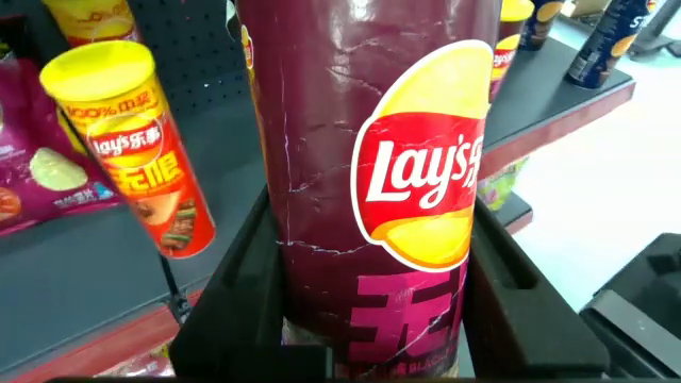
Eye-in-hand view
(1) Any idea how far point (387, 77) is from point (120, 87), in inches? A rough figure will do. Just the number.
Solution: 9
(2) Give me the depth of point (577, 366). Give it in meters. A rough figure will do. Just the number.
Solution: 0.06
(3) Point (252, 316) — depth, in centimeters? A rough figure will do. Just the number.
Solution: 7
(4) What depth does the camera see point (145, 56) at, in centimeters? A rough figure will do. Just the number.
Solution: 26
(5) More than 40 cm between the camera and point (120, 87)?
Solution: no
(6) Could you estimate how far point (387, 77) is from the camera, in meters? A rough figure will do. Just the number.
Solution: 0.06
